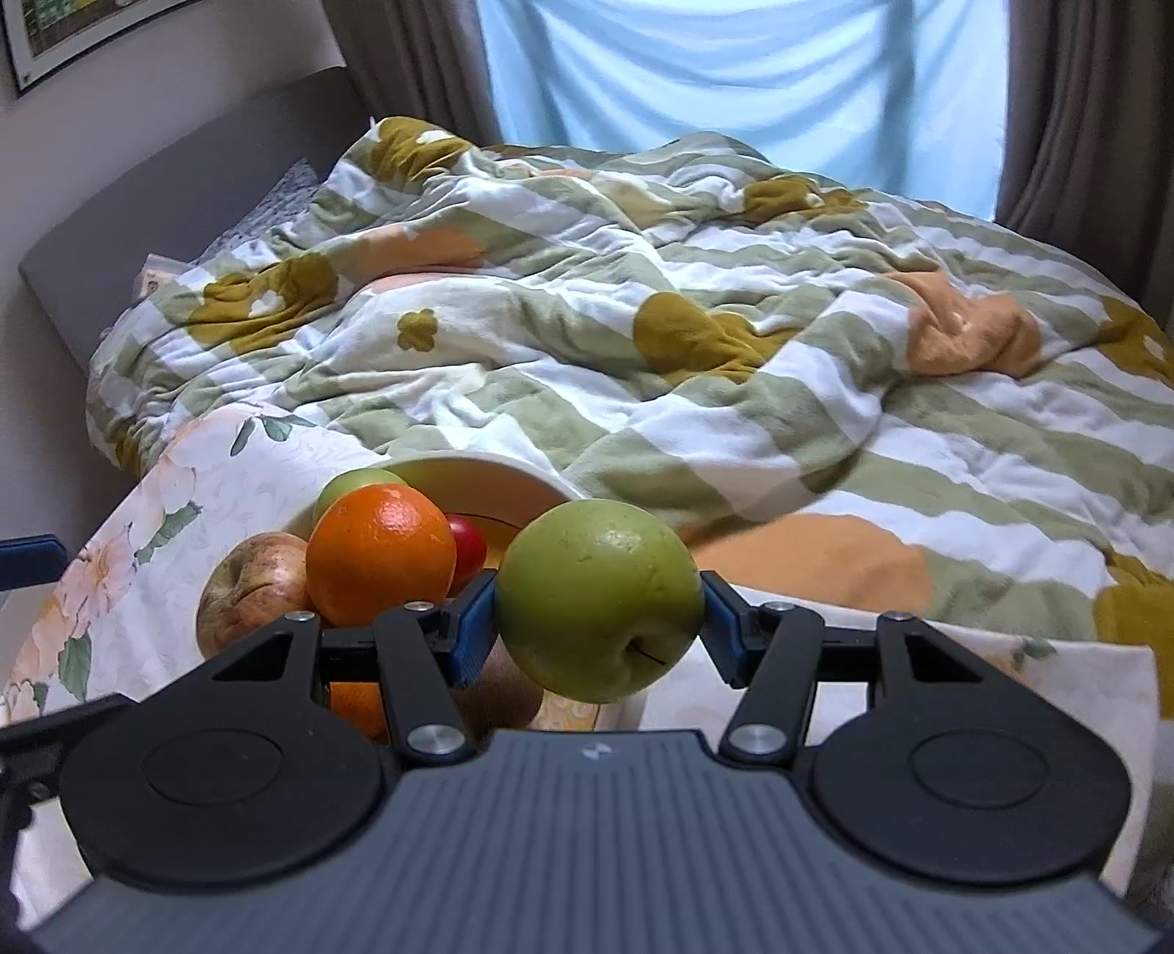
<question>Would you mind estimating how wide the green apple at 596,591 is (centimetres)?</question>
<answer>4.7 cm</answer>
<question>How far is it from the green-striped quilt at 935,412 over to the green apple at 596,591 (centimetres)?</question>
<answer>55.0 cm</answer>
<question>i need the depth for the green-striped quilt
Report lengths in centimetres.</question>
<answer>51.0 cm</answer>
